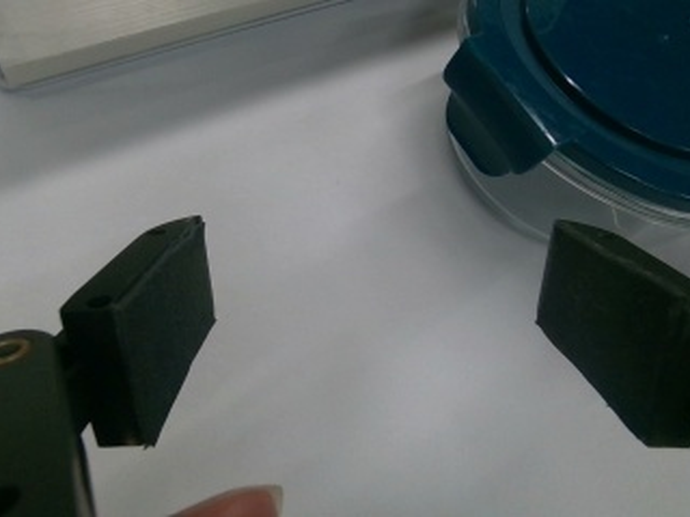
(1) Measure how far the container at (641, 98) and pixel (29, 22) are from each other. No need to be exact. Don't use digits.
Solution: Two hundred forty millimetres.
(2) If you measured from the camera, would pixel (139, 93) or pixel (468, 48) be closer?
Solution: Pixel (468, 48).
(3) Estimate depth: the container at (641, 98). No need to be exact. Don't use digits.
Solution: One hundred fifty-six millimetres.
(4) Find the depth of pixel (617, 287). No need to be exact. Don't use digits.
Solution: Eighty-five millimetres.
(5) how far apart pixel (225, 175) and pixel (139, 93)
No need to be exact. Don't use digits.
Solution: Fifty-seven millimetres.
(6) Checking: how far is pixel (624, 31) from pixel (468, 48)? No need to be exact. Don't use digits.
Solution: Sixty-four millimetres.
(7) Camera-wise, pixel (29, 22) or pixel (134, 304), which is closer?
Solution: Pixel (134, 304).
